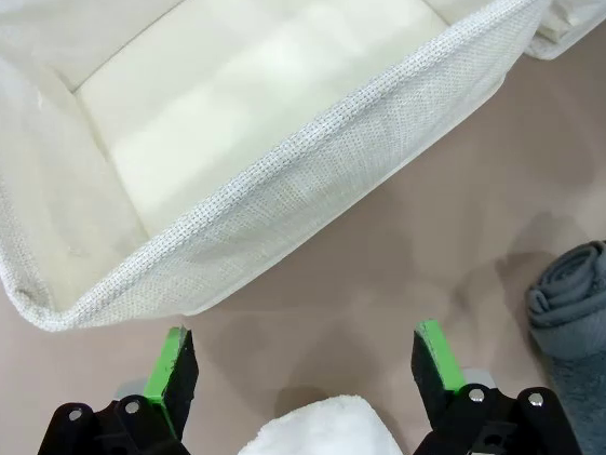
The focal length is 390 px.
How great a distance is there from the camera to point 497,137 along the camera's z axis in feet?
0.767

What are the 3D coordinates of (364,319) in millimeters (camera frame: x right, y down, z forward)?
(38, 56, 233)

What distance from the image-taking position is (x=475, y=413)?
0.083m

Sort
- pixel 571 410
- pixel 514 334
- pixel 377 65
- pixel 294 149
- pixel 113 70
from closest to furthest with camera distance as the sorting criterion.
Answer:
pixel 294 149, pixel 571 410, pixel 514 334, pixel 377 65, pixel 113 70

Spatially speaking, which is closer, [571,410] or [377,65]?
[571,410]

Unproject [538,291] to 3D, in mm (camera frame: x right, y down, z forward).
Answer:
(130, 35, 188)

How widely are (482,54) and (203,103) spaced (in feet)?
0.615

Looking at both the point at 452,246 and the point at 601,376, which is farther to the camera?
the point at 452,246

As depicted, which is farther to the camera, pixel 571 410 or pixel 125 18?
pixel 125 18

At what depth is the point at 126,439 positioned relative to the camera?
0.085 m

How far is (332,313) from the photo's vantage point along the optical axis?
0.772 feet

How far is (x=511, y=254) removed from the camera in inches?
8.89

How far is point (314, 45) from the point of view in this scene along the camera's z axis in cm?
25.0

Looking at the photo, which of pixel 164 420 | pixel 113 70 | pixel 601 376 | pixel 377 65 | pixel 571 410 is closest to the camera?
pixel 164 420

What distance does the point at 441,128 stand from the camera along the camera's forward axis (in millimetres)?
208

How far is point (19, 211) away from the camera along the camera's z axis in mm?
146

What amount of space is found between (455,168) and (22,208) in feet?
0.803

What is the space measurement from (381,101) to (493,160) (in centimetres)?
15.7

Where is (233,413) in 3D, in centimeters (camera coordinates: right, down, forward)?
(-4.5, 12.2, 23.6)

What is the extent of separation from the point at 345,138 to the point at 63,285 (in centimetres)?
12.7

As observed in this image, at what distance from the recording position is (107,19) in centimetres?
23.5

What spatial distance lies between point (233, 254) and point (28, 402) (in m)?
0.267

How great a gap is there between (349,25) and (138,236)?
0.665ft
